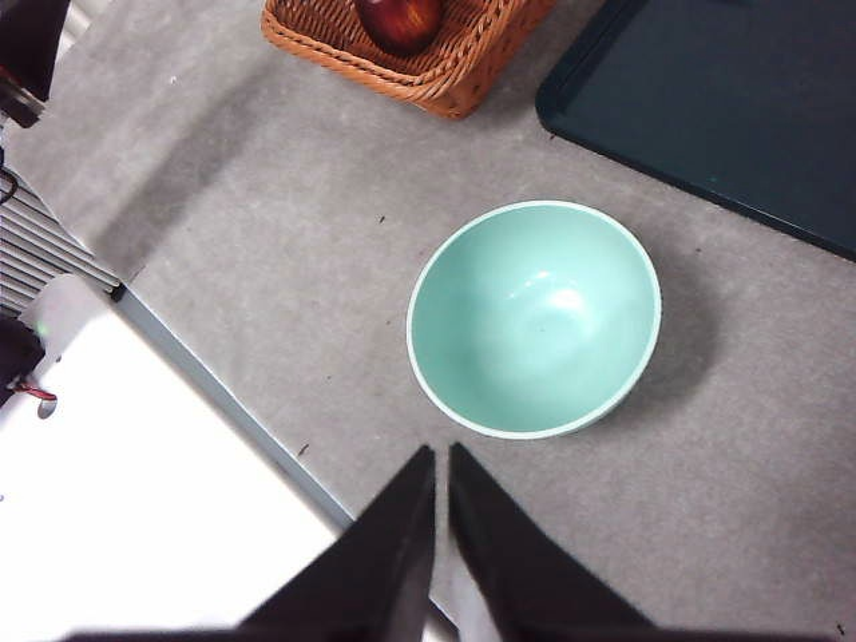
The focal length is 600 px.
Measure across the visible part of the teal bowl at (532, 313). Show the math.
Real span: about 11.8 cm
Opposite edges: (408, 319), (660, 319)
Apparent span = 660 - 408 = 252 px
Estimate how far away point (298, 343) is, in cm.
39.1
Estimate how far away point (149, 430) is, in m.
0.409
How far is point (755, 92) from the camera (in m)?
0.340
